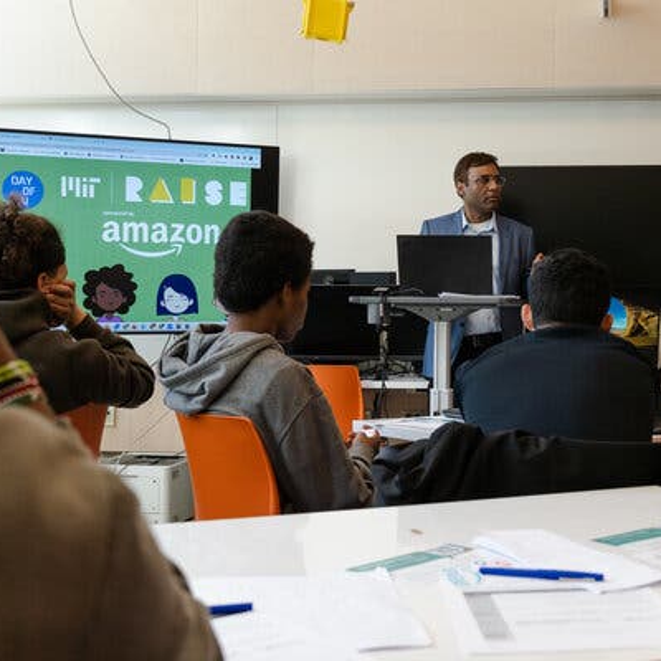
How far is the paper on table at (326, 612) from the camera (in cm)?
93.3
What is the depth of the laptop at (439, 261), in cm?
372.5
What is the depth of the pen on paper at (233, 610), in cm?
91.7
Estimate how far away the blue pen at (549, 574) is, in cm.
103.8
